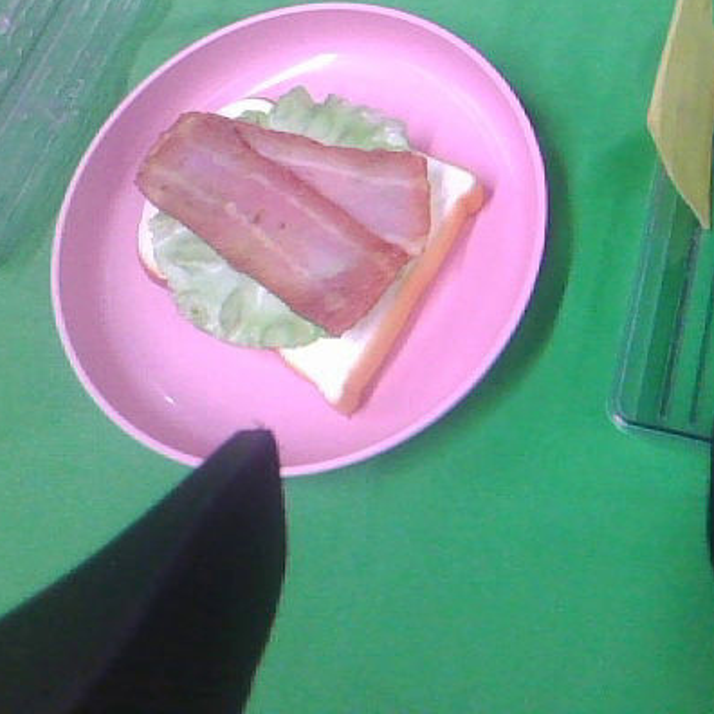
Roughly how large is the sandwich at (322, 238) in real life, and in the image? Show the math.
True size ≈ 13.8 cm
Opposite edges: (157, 139), (420, 297)
Apparent size = √((420 - 157)² + (297 - 139)²) = 307 px
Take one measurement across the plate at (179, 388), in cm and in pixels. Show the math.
True size ≈ 20.7 cm
Opposite edges: (61, 209), (538, 264)
Apparent size = √((538 - 61)² + (264 - 209)²) = 480 px
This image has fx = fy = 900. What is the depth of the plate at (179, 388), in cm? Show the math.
Depth = focal length · true size / apparent size = 900 · 20.7 / 480 = 38.8 cm
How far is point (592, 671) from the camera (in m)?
0.31
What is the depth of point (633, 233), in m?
0.38
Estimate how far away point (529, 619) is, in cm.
32.2
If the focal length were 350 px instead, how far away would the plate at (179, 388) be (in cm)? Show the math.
Depth = focal length · true size / apparent size = 350 · 20.7 / 480 = 15.1 cm
